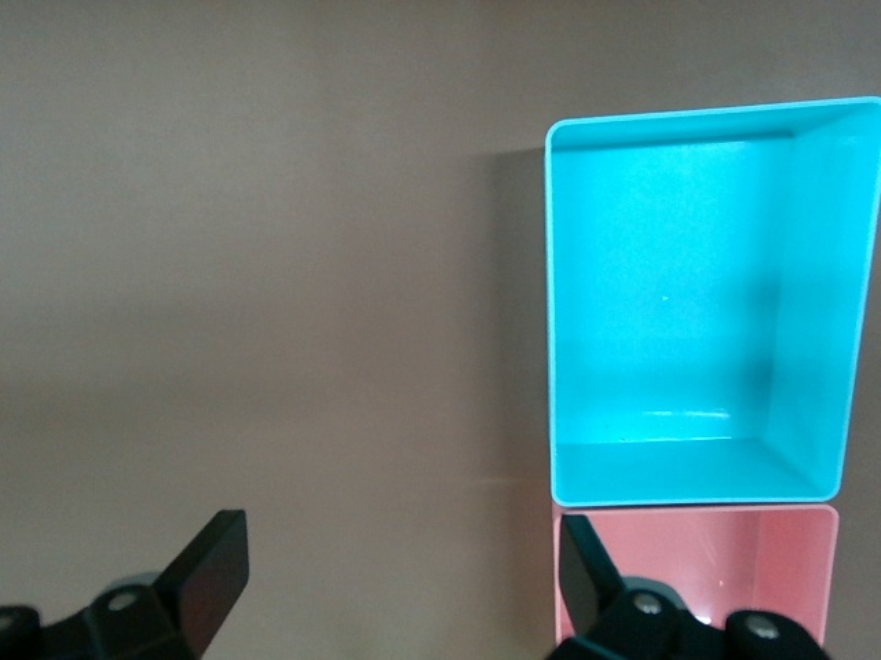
How far away from the fingertips is the blue bin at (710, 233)? Round it.
=> 0.45 m
